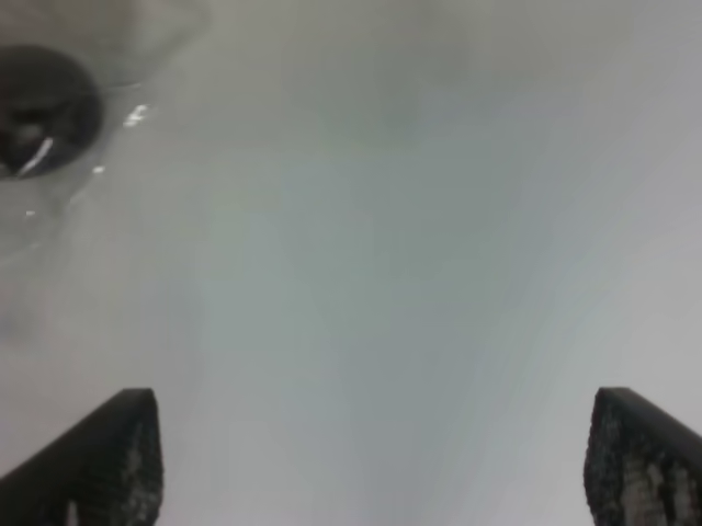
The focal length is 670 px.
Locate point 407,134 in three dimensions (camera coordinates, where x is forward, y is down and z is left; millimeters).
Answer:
(258, -50, -21)

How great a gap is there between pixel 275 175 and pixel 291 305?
55mm

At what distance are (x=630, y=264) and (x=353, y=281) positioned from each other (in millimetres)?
108

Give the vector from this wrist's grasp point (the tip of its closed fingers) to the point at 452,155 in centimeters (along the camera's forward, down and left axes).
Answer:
(13.8, -7.2, -3.6)

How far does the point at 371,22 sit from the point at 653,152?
4.52 inches

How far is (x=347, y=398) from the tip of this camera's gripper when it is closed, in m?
0.171

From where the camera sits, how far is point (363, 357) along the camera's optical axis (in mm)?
283

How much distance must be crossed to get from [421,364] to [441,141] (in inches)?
3.64

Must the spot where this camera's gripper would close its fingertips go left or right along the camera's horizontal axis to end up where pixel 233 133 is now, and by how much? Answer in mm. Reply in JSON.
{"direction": "left", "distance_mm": 50}

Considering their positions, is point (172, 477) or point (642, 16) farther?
point (172, 477)

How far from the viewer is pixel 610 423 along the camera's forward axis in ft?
0.356

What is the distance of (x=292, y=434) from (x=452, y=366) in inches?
3.06

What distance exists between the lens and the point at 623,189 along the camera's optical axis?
0.254 meters

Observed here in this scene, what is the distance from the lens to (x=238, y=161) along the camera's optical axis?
0.268 meters

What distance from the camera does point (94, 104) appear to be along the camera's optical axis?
0.266 meters

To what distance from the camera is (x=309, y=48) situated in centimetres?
25.4

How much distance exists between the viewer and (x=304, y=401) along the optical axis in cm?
29.2

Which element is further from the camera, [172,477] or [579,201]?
[172,477]

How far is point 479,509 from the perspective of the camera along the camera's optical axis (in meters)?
0.294

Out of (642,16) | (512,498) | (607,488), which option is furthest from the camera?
(512,498)

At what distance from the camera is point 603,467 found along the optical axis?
112 millimetres

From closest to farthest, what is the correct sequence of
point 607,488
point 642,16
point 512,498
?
1. point 607,488
2. point 642,16
3. point 512,498

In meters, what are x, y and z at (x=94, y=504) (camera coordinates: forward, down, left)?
(0.094, 0.034, 0.036)

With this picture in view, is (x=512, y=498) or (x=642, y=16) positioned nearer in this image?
(x=642, y=16)

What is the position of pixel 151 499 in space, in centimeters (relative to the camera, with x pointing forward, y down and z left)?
(11.6, 4.1, 3.5)

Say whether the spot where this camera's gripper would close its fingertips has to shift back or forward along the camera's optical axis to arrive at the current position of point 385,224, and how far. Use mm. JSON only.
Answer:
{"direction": "forward", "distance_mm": 148}

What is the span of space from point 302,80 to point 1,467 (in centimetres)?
23.1
